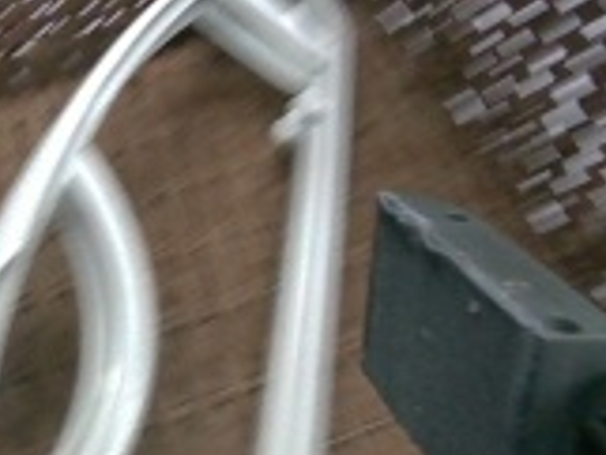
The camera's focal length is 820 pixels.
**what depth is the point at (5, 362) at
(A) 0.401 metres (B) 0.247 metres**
(B)

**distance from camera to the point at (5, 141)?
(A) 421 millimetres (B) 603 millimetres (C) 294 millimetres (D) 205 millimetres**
(C)

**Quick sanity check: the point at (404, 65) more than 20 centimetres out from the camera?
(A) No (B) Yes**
(B)

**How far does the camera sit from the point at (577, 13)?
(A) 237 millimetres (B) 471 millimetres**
(A)

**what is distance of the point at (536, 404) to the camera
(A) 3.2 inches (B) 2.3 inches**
(A)

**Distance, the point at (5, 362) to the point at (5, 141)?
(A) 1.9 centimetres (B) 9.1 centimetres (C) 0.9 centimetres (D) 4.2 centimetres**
(B)

